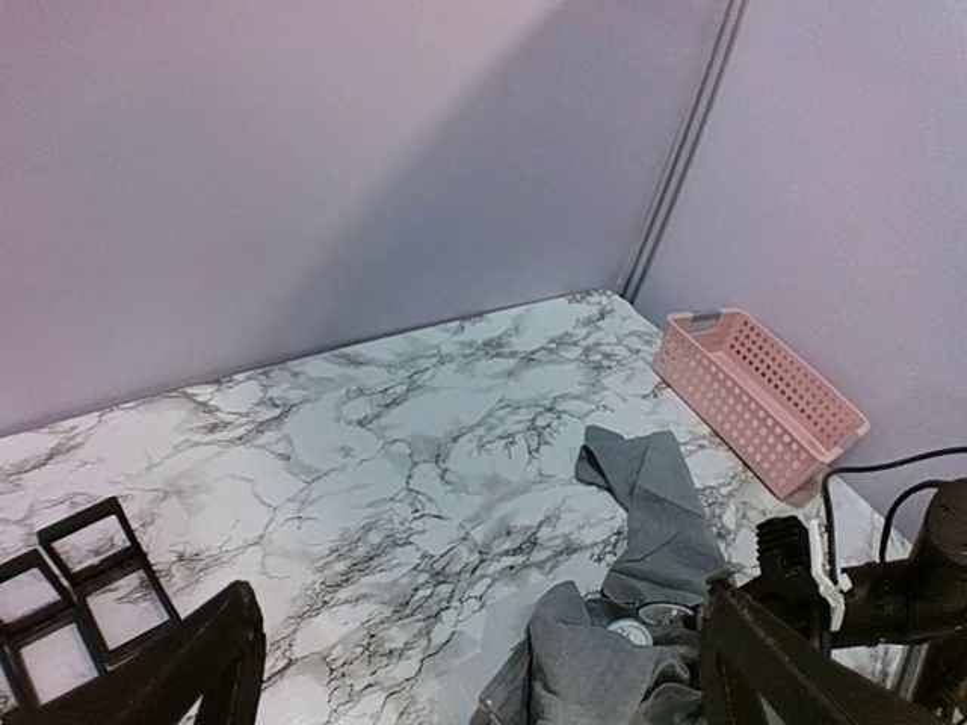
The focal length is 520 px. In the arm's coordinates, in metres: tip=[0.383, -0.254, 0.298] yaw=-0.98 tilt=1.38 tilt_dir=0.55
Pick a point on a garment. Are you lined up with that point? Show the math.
Garment: at (576, 672)
Spot straight below the gripper: below the picture
Error right in the picture ≈ 0.110 m
Error up in the picture ≈ 0.061 m
Picture right, in the arm's axes = (cos(yaw), sin(yaw)) = (cos(-0.98), sin(-0.98)) = (0.557, -0.830)
Picture up, in the arm's axes = (-sin(yaw), cos(yaw)) = (0.830, 0.557)
Move = error right × picture right + error up × picture up = 0.110 × (0.557, -0.830) + 0.061 × (0.830, 0.557) = (0.112, -0.057) m
New position = tip + move = (0.383, -0.254) + (0.112, -0.057) = (0.495, -0.311) m
Distance to move = √(0.112² + (-0.057)²) = 0.126 m
Lined up (within 0.02 m)? 0.126 ≥ 0.02, so no
